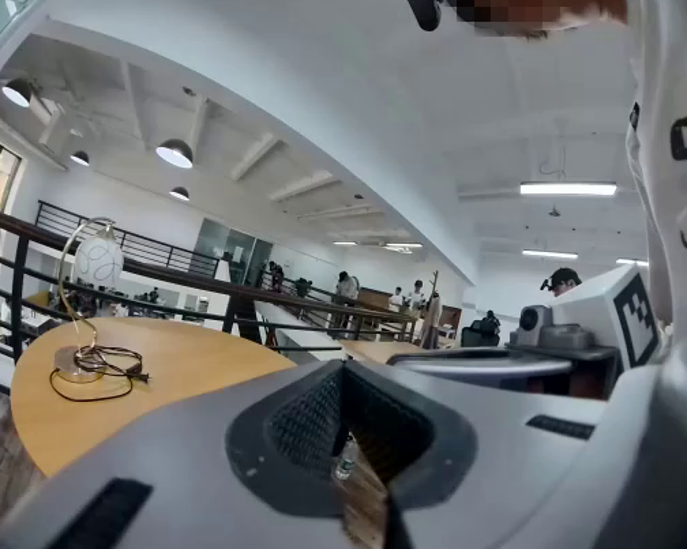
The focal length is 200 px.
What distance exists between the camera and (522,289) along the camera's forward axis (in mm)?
4314

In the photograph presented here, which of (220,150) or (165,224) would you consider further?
(165,224)

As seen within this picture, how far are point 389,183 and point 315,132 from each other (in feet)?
3.356

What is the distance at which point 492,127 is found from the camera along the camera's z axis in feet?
6.549

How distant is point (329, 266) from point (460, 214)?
421.8cm

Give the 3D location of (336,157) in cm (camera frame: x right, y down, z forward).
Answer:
(-5.8, -99.8, 159.6)

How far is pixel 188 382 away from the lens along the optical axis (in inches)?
20.07

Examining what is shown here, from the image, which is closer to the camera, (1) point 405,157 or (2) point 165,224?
(1) point 405,157

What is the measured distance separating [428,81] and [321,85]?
1322mm

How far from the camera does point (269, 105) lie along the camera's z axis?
113.7 centimetres

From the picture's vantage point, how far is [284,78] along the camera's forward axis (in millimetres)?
1173

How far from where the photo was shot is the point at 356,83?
1.665 meters

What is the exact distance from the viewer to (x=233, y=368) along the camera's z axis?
2.331ft

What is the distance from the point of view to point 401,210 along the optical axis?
91.80 inches

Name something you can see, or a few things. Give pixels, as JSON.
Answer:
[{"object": "table", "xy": [102, 393]}]

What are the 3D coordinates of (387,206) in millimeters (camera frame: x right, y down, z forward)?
(506, -769, 2237)

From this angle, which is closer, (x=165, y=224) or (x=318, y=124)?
(x=318, y=124)

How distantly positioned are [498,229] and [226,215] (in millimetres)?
7310
